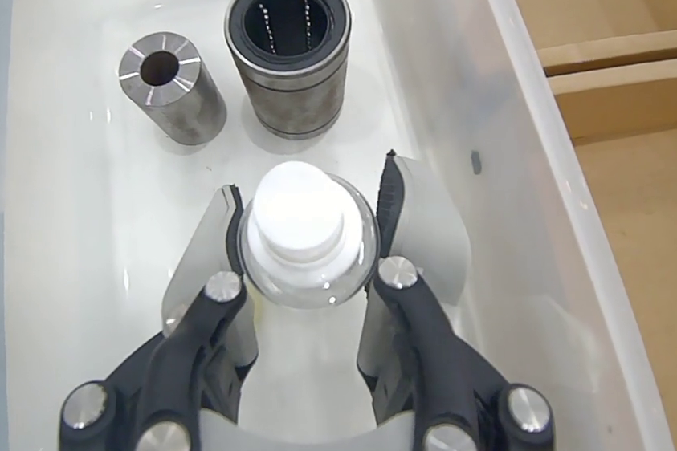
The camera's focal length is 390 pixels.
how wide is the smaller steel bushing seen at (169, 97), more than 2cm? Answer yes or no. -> yes
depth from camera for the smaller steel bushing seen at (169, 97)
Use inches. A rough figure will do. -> Its depth is about 7in.
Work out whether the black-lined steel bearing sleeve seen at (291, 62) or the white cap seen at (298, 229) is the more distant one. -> The black-lined steel bearing sleeve is further away.
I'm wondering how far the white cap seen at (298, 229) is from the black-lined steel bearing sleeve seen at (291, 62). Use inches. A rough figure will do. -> I'd say 3in.
